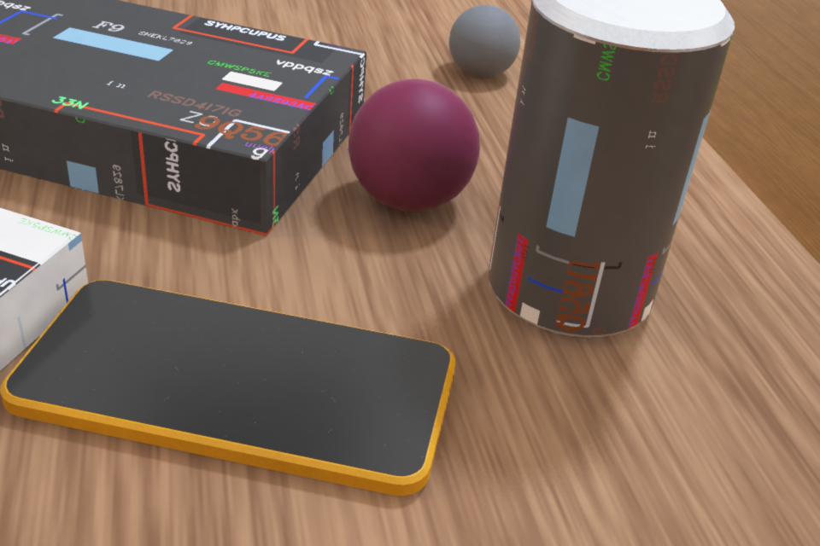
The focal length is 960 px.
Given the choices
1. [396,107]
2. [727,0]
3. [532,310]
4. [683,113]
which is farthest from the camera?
[727,0]

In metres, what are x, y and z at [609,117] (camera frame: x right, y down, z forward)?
(0.063, -0.049, 0.303)

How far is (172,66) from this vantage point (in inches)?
17.19

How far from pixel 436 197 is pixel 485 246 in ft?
0.10

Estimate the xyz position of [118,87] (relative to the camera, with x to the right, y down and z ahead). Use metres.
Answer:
(-0.127, -0.081, 0.416)

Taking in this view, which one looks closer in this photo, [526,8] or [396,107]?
[396,107]

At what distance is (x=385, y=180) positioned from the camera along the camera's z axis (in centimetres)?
39.3

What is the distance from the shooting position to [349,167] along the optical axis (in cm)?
44.9

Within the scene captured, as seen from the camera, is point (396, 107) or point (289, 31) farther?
point (289, 31)

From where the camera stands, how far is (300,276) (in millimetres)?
378

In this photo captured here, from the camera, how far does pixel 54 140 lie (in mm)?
404

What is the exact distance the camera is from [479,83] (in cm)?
53.6

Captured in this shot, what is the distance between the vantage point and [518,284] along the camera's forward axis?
1.165 feet

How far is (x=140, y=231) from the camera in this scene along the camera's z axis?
1.292 feet

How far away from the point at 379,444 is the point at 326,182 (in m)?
0.17

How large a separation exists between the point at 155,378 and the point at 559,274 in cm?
14.4

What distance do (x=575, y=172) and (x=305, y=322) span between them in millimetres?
109
